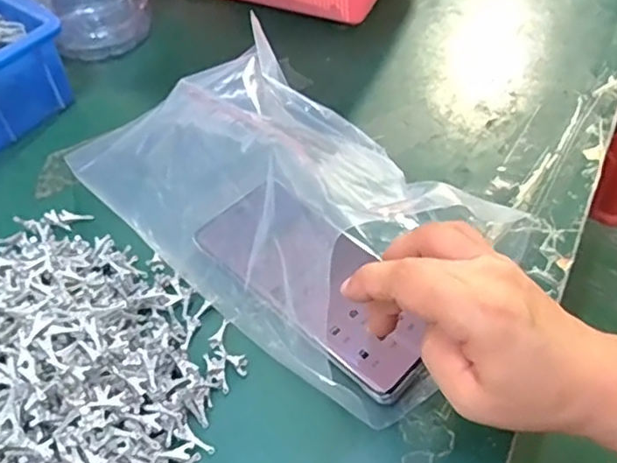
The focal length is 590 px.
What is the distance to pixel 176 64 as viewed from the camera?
1.754ft

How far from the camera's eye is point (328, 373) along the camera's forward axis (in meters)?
0.322

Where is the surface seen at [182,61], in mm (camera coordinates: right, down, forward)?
(-116, -156, 538)

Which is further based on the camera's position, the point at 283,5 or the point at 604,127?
the point at 283,5

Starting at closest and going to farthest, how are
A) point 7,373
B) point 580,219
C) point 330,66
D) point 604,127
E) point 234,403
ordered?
1. point 7,373
2. point 234,403
3. point 580,219
4. point 604,127
5. point 330,66

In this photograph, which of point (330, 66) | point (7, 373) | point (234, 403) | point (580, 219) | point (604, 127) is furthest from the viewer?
point (330, 66)

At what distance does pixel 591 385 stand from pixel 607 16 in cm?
42.4

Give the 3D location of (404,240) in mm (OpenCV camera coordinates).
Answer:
(49, 4, 297)

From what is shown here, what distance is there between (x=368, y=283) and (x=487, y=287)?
5.2 cm

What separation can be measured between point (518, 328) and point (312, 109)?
9.02 inches

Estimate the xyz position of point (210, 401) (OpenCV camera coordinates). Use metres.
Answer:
(-0.054, 0.093, 0.321)

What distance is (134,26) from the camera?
0.534 metres

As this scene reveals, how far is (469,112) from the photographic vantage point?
1.536 ft

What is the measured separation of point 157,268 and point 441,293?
7.83 inches

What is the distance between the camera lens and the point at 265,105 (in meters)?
0.422

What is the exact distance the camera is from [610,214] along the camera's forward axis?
133.4 centimetres

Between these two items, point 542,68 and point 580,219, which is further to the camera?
point 542,68

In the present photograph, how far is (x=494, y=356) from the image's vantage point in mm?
245

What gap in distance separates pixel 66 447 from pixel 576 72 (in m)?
0.465

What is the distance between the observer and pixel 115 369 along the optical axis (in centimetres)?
30.1

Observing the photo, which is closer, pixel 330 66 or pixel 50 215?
pixel 50 215

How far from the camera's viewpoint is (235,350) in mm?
337

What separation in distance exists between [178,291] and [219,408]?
0.261 feet
